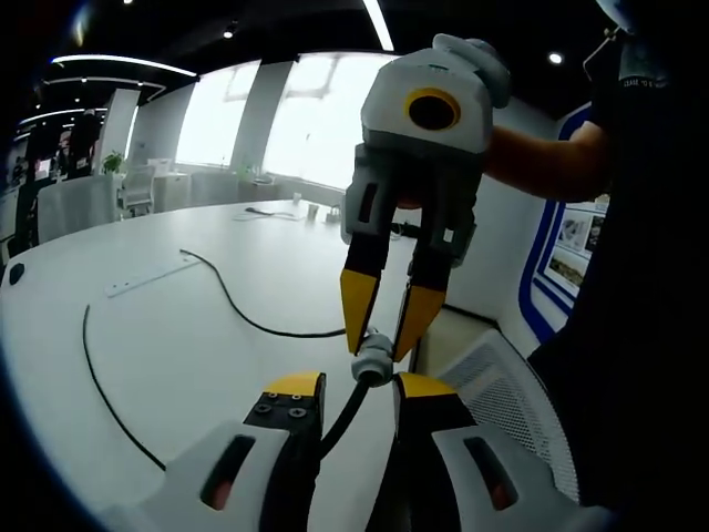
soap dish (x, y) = no soap dish in this image
